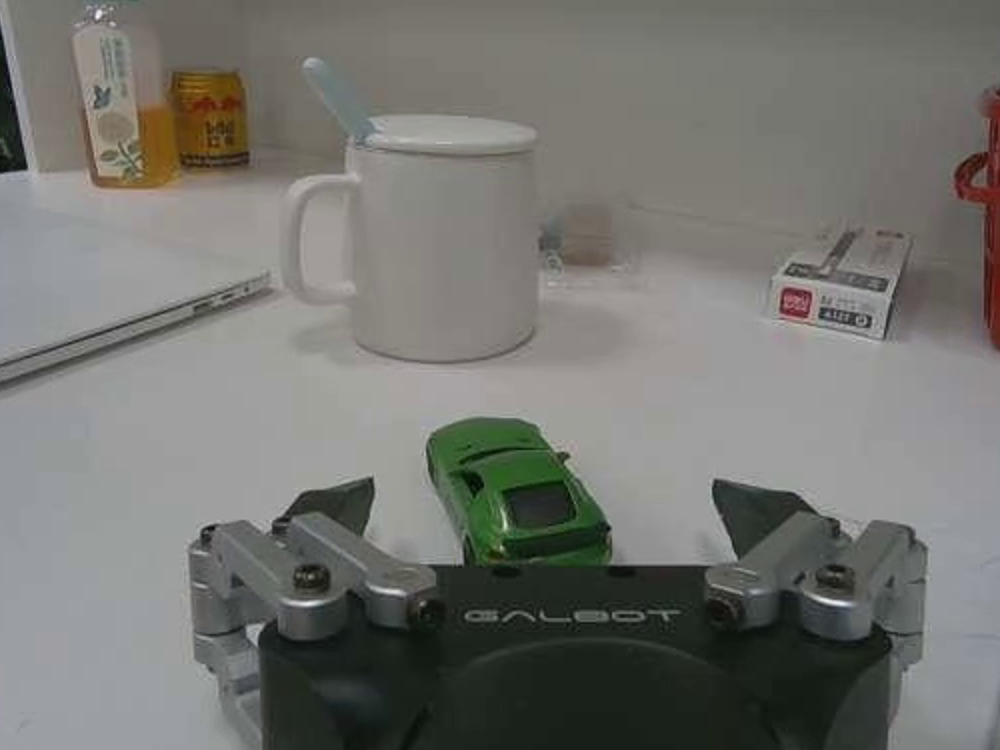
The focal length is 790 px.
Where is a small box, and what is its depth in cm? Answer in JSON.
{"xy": [841, 279], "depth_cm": 39.8}
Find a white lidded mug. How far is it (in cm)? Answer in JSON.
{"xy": [427, 243], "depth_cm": 32.5}
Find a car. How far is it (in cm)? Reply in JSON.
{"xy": [517, 481], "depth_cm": 20.9}
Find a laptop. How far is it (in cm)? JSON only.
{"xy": [39, 303], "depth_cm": 36.0}
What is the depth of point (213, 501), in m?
0.243
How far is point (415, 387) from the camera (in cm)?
32.1
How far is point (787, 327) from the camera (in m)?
0.394
